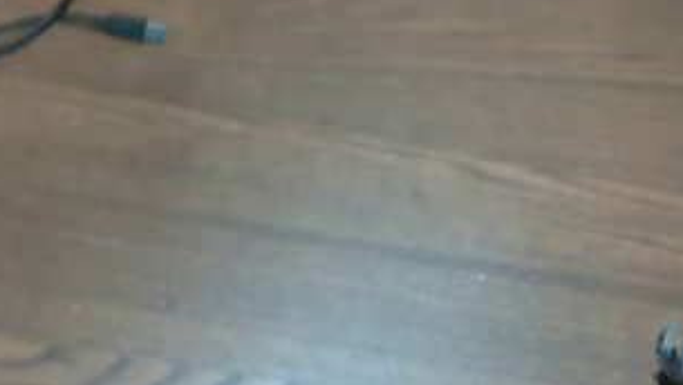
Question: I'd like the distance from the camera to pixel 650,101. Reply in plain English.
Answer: It's roughly 0.553 m from the lens.

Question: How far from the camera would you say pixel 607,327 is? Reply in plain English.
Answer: Its depth is about 0.468 m.

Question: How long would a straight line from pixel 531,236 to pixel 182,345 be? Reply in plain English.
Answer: That's roughly 0.231 m.

